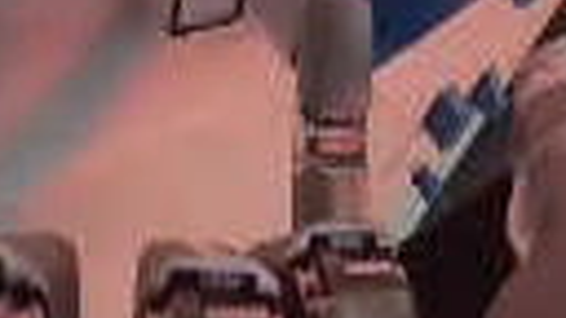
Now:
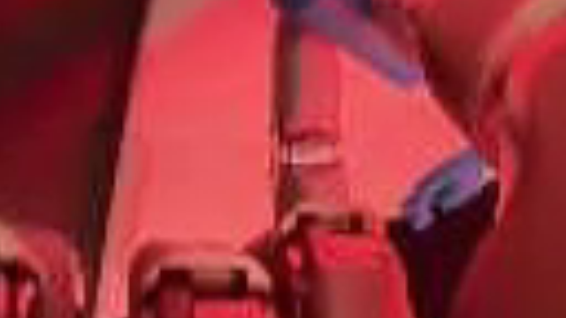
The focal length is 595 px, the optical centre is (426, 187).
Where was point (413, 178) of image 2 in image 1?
hidden
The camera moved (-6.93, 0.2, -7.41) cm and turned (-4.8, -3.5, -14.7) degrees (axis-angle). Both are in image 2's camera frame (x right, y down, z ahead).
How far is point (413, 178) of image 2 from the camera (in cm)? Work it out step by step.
Same point in image 1: hidden, so can't triangulate
Depth by eye ~ 38.0 cm
